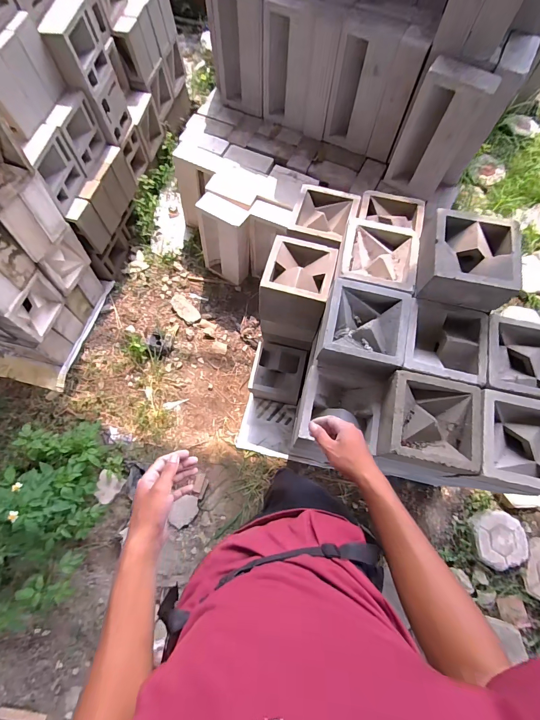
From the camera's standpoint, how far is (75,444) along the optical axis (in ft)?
4.050

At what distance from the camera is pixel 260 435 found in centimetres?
140.6

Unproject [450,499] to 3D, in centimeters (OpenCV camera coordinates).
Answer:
(71.1, 55.0, 131.2)

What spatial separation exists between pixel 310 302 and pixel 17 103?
1.115 meters

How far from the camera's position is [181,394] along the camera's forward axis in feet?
4.872

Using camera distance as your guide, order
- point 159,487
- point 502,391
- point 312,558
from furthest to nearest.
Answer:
point 502,391
point 159,487
point 312,558

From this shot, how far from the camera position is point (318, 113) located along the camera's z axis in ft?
4.376

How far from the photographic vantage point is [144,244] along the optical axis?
5.521 feet

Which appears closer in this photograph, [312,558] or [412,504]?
[312,558]

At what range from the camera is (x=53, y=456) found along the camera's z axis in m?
1.220

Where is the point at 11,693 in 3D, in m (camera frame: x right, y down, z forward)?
(-0.923, 1.191, 1.185)

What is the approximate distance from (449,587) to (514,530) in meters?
1.166

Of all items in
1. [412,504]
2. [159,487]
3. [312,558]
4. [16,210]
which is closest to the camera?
[312,558]

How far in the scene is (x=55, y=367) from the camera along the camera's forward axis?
141.4cm

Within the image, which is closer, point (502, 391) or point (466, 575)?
point (502, 391)

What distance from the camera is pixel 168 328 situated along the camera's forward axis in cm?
156.2

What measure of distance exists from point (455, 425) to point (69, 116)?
1.573 metres

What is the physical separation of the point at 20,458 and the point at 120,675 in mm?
1152

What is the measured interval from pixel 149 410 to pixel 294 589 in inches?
48.27

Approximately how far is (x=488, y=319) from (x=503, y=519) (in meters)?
0.889

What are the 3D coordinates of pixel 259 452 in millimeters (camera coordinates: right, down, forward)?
(-45, 387, 1383)

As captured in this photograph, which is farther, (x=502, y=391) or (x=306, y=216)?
(x=306, y=216)

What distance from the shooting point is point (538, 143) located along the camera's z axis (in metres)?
1.747
